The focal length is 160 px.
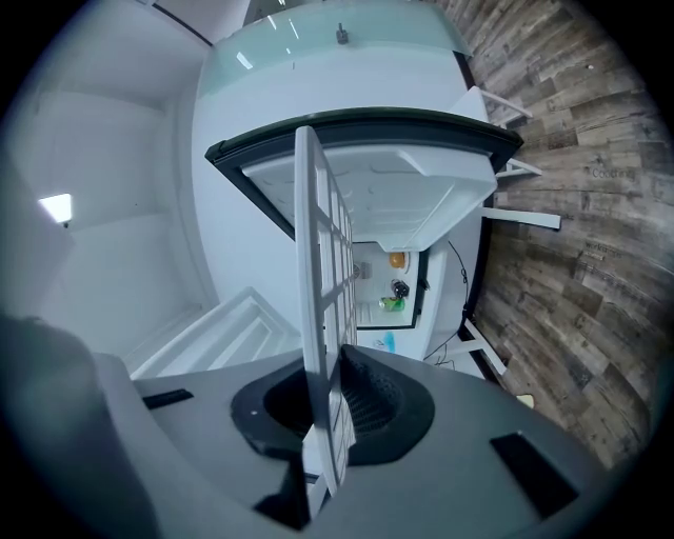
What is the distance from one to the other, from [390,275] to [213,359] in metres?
1.283

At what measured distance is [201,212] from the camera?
117.7cm

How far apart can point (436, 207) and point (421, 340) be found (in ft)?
1.838

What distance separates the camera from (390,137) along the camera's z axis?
0.478ft

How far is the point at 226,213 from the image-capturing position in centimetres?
113.4

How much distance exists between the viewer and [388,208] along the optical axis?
0.323 meters

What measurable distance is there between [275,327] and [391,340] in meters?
1.075

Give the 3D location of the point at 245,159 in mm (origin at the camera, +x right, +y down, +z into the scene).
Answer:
(-123, -149, 174)

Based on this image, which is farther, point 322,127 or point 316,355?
point 322,127

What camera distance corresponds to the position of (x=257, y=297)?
1.354 m

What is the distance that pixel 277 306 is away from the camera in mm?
1352

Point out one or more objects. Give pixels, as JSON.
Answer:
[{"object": "shelf", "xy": [317, 317]}]

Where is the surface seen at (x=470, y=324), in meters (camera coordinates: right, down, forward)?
(1.109, 0.465, 1.040)

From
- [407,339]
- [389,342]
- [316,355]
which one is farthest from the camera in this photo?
[389,342]

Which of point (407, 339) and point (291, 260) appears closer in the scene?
point (407, 339)

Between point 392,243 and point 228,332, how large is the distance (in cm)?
127.7

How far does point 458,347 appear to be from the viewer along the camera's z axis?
879 millimetres

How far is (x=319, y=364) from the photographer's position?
7.1cm
